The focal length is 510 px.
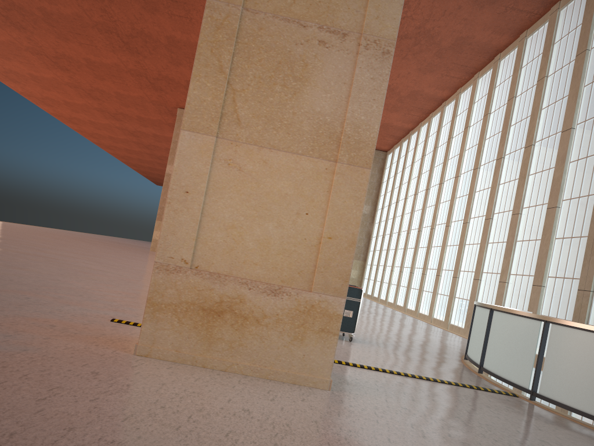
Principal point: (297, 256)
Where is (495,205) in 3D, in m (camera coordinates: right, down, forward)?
(11.16, -2.89, 28.84)

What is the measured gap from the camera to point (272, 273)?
8.00 metres

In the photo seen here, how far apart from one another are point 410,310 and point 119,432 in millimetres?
37615

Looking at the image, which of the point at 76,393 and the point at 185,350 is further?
the point at 185,350

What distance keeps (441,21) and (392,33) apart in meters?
25.1

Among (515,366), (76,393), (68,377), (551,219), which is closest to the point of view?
(76,393)

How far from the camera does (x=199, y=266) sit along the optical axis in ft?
26.1

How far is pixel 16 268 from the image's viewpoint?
16.3 m

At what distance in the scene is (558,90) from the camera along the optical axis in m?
24.4

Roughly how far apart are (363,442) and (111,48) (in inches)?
1877

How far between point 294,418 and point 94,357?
305 centimetres

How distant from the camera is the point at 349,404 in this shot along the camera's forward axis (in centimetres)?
739

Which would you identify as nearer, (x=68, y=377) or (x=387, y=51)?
(x=68, y=377)

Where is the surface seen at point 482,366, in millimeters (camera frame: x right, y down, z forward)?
(4642, 2753, 12858)

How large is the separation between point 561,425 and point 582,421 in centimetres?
88

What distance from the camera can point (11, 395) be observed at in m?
5.12

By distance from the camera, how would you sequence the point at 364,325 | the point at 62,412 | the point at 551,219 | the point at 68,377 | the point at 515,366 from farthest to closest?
the point at 551,219
the point at 364,325
the point at 515,366
the point at 68,377
the point at 62,412

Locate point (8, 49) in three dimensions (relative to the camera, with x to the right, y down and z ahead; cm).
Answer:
(-2885, -2073, 5131)

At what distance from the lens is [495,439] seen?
7.03 m

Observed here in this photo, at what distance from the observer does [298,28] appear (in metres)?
8.04

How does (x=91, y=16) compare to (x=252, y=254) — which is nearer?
(x=252, y=254)

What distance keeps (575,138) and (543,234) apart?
430cm

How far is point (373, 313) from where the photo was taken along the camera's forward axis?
28.2 m
